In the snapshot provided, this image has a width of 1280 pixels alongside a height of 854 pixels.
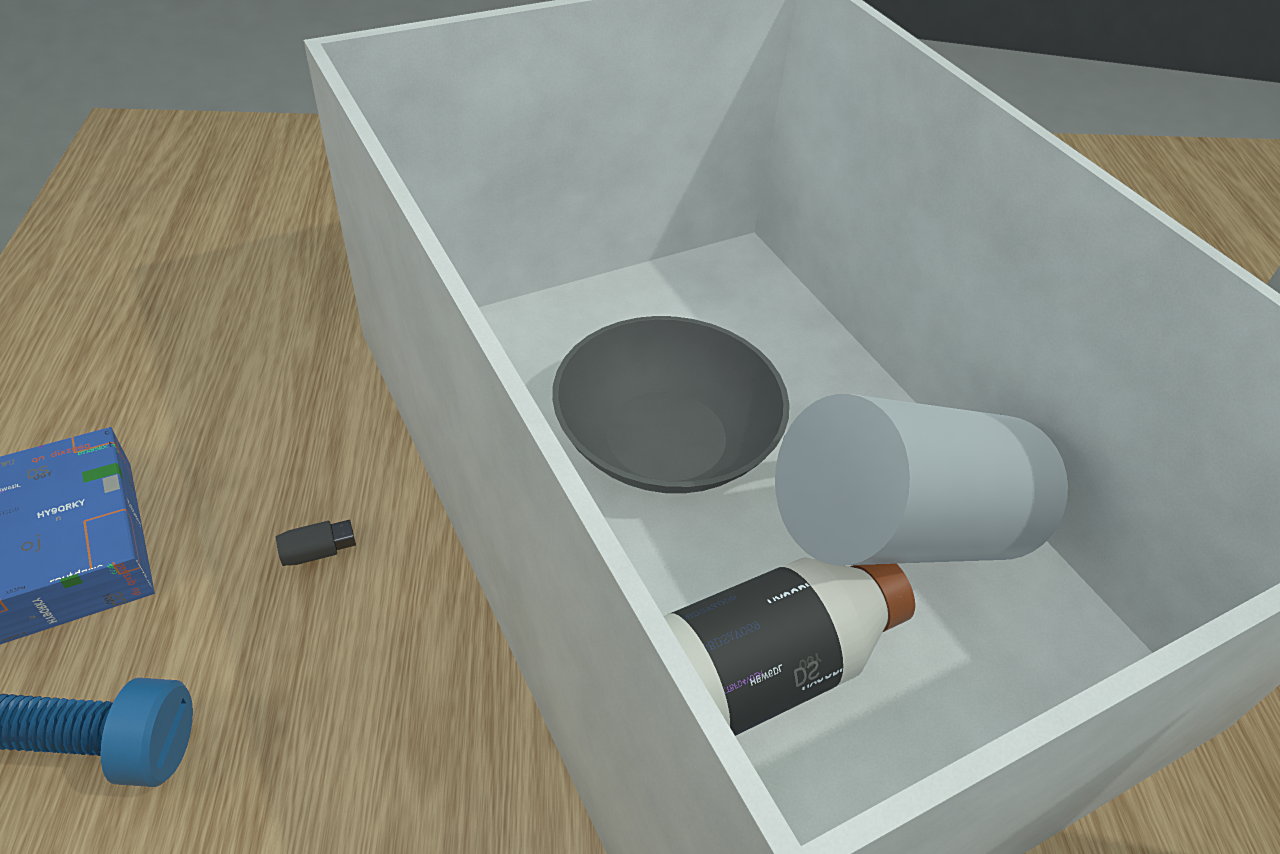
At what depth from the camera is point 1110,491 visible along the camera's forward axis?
418 millimetres

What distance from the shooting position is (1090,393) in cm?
41.1

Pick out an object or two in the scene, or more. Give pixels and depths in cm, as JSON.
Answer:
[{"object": "plug", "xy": [314, 542], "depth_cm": 42.6}, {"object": "mug", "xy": [916, 483], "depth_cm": 34.5}]

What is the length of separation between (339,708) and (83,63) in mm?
2445

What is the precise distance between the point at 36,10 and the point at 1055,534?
286.0cm

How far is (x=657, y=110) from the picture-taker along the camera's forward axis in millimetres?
515

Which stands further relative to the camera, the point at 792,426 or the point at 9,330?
the point at 9,330

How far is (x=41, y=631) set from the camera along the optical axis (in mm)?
401

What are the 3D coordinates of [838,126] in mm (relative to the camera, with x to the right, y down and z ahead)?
(106, -160, 509)

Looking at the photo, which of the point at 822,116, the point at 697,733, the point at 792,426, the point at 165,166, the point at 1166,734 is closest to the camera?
the point at 697,733

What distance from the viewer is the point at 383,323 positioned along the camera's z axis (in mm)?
452

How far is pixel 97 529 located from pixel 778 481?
28.6 cm

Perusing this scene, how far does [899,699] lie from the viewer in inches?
15.81

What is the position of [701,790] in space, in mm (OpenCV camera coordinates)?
(14, 85, 225)

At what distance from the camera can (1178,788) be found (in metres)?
0.386

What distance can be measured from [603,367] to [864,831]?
1.079 feet

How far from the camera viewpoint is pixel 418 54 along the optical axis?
1.416 feet
